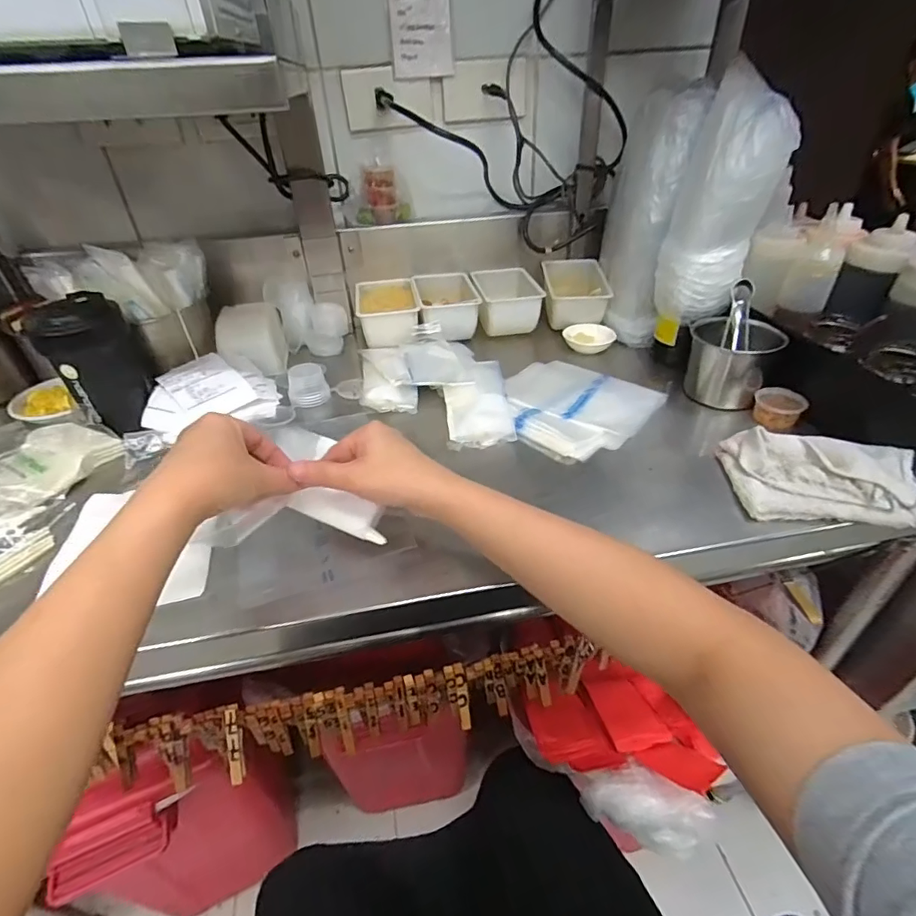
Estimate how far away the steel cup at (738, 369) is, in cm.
59.3
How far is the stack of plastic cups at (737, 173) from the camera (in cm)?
55.1
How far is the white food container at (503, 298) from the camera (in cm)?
77.4
